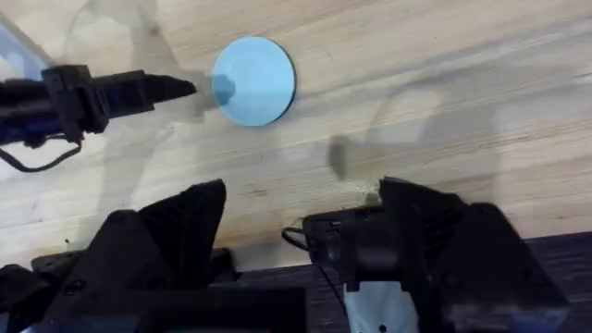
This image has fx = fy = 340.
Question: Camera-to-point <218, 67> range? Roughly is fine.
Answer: I'd say 45 centimetres.

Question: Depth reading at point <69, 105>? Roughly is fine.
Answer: Approximately 29 centimetres.

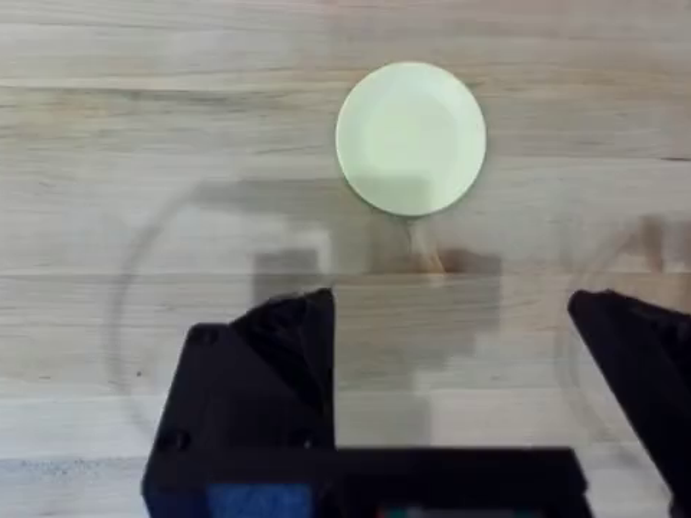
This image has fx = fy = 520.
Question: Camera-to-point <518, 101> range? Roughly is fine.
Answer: I'd say 41 centimetres.

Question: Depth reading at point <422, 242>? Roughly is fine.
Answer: Approximately 41 centimetres.

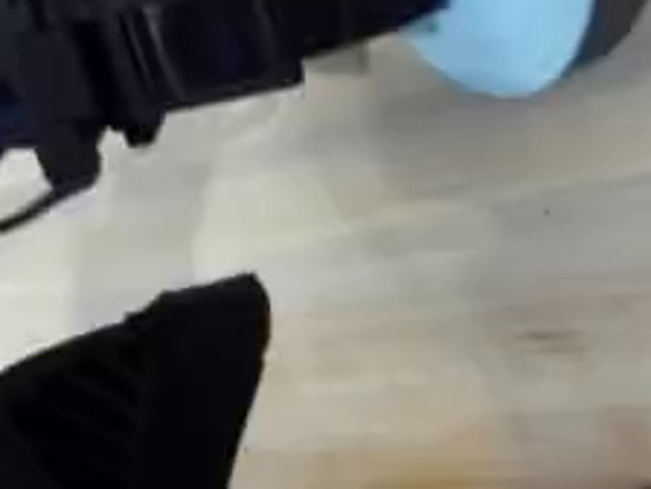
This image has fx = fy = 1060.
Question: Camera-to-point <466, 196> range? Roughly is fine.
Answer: I'd say 38 centimetres.

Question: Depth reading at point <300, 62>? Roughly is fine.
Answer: Approximately 32 centimetres.

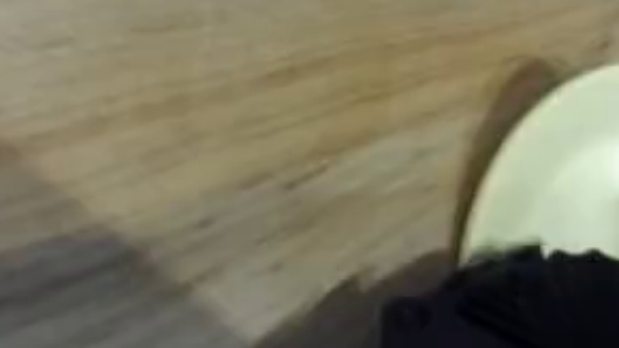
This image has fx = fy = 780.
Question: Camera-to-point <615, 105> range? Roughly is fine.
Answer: I'd say 21 centimetres.

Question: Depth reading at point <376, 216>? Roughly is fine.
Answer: Approximately 17 centimetres.

